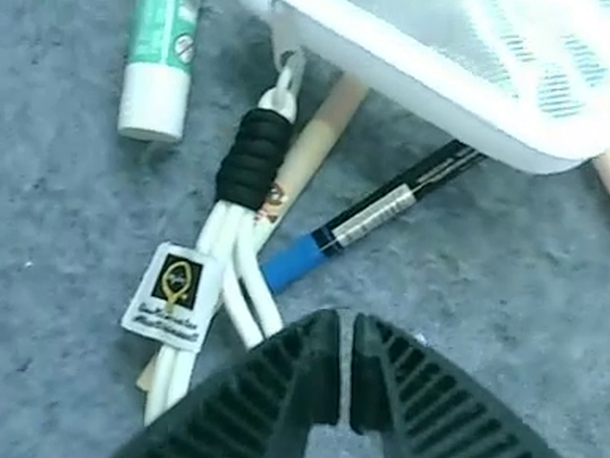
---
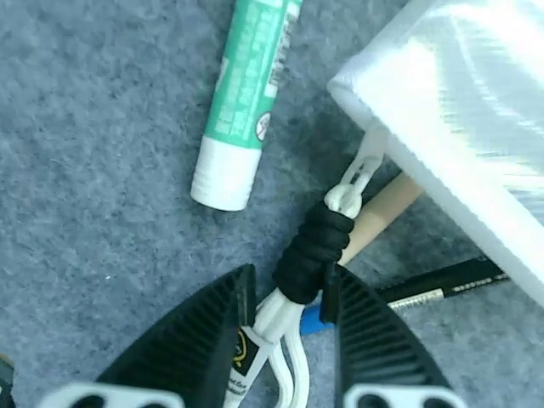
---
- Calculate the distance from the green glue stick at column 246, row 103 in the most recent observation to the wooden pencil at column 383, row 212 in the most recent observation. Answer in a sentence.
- The real-world distance between the green glue stick at column 246, row 103 in the most recent observation and the wooden pencil at column 383, row 212 in the most recent observation is approximately 2.4 in.
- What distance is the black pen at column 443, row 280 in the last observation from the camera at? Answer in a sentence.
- The estimated depth of the black pen at column 443, row 280 in the last observation from the camera is 5.4 in.
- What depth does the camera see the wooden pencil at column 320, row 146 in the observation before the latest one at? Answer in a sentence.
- The estimated depth of the wooden pencil at column 320, row 146 in the observation before the latest one from the camera is 9.2 in.
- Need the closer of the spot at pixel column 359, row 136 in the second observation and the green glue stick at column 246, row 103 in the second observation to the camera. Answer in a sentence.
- Looking at the spot at pixel column 359, row 136 in the second observation and the green glue stick at column 246, row 103 in the second observation, the camera sits closer to the green glue stick at column 246, row 103 in the second observation.
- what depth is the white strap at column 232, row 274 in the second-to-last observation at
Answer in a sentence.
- The white strap at column 232, row 274 in the second-to-last observation appears at a camera distance of 8.7 in.
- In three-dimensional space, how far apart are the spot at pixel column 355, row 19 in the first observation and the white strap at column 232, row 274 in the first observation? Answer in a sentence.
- distance from the spot at pixel column 355, row 19 in the first observation to the white strap at column 232, row 274 in the first observation is roughly 3.3 in
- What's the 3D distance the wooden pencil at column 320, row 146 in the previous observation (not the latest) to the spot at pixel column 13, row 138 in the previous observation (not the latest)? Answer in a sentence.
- The distance separating the wooden pencil at column 320, row 146 in the previous observation (not the latest) and the spot at pixel column 13, row 138 in the previous observation (not the latest) is roughly 4.1 in.
